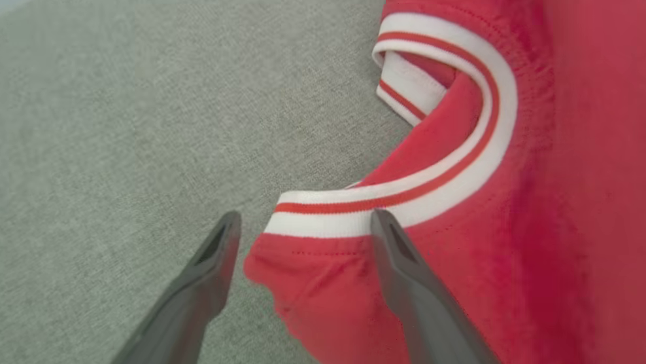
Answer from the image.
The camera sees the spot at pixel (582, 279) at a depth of nine centimetres.
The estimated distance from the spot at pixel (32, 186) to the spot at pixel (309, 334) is fifteen centimetres.
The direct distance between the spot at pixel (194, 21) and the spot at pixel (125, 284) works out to sixteen centimetres.
